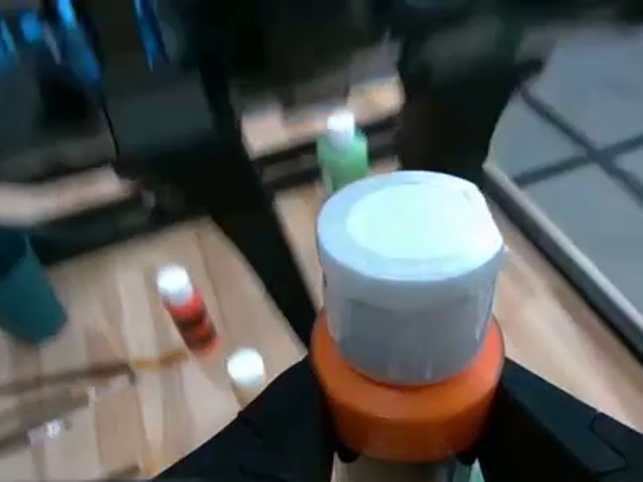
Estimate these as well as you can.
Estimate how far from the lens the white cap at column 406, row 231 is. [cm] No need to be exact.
I'd say 7 centimeters.
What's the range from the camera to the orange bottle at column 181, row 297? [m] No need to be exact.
The orange bottle at column 181, row 297 sits about 0.47 meters away.
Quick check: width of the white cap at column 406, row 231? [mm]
Around 24 millimeters, I'd say.
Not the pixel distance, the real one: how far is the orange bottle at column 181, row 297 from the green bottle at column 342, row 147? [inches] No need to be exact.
~8 inches
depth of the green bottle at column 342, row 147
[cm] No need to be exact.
Roughly 51 centimeters.
